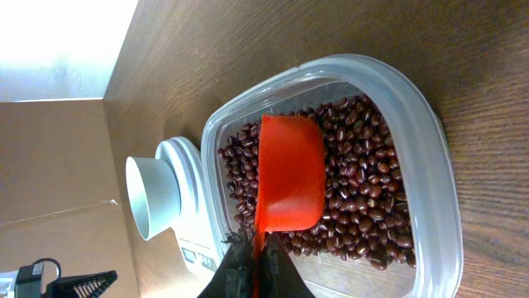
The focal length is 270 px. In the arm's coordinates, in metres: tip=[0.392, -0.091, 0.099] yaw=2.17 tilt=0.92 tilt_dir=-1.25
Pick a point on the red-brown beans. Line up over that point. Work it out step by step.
Red-brown beans: pixel (363, 190)
Where the gripper would land: (377, 195)
Error right in the picture ≈ -0.006 m
Error up in the picture ≈ 0.002 m
Picture right, in the arm's axes = (cos(yaw), sin(yaw)) = (cos(2.17), sin(2.17)) = (-0.564, 0.826)
Picture up, in the arm's axes = (-sin(yaw), cos(yaw)) = (-0.826, -0.564)
Move = error right × picture right + error up × picture up = -0.006 × (-0.564, 0.826) + 0.002 × (-0.826, -0.564) = (0.002, -0.006) m
New position = tip + move = (0.392, -0.091) + (0.002, -0.006) = (0.394, -0.097) m
Distance to move = √(0.002² + (-0.006)²) = 0.006 m
Already lined up (within 0.02 m)? 0.006 < 0.02, so yes
